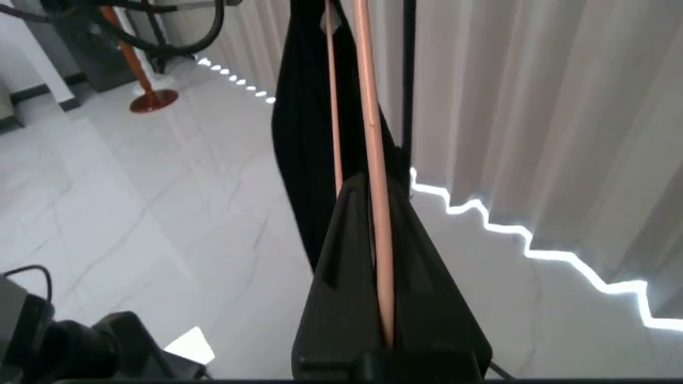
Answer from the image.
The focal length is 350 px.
the point at [62, 341] depth: 36.3 cm.
Euclidean distance the point at [112, 332] to the point at [86, 355]: 5.1 cm.
straight-line distance the point at [62, 341] to the point at [93, 366]: 4.7 cm.
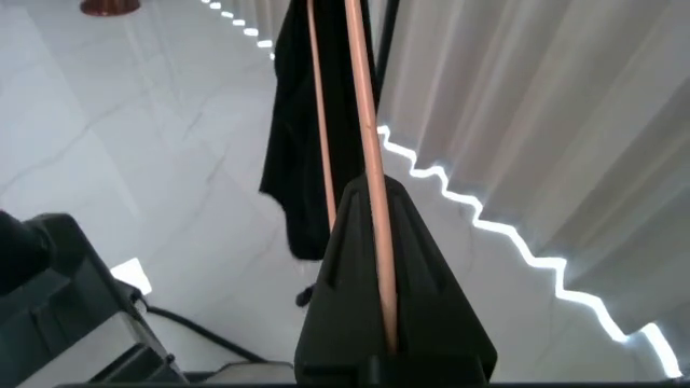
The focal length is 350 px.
the point at [40, 348] depth: 38.5 cm.
Euclidean distance the point at [40, 348] to the point at [106, 286]: 8.7 cm.
straight-line distance the point at [55, 330] to the point at [82, 254]: 9.8 cm.
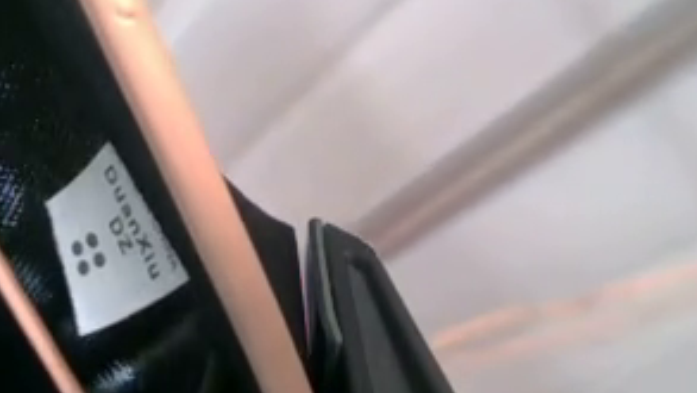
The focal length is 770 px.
the point at [543, 160] depth: 87.1 cm.
Euclidean distance the point at [564, 229] to the point at [372, 129]: 25.3 cm.
straight-line distance the point at [250, 141] to the point at [648, 146]: 49.5 cm.
